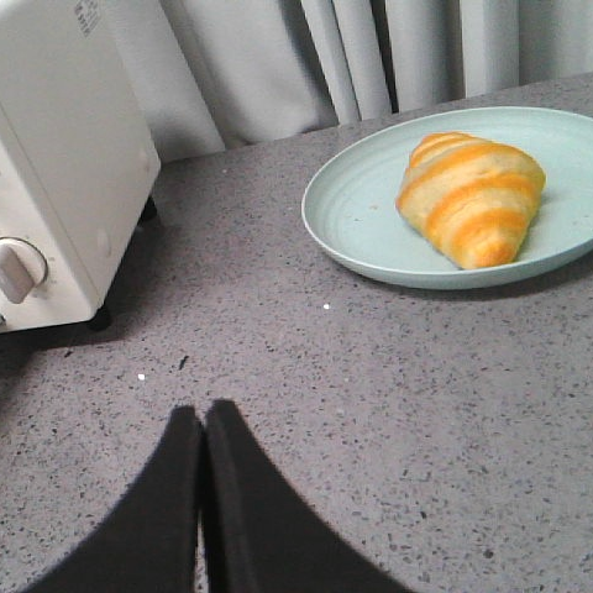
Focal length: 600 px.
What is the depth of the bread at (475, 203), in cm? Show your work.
Actual size: about 7.6 cm
Opposite edges: (403, 181), (532, 221)
Size in the image = sqrt((532 - 403)^2 + (221 - 181)^2) = 135 px
Distance from the camera = focal length * actual size / size in the image = 600 * 7.6 / 135 = 33.8 cm
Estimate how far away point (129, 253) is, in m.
0.495
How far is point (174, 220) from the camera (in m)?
0.516
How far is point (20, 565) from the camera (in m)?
0.289
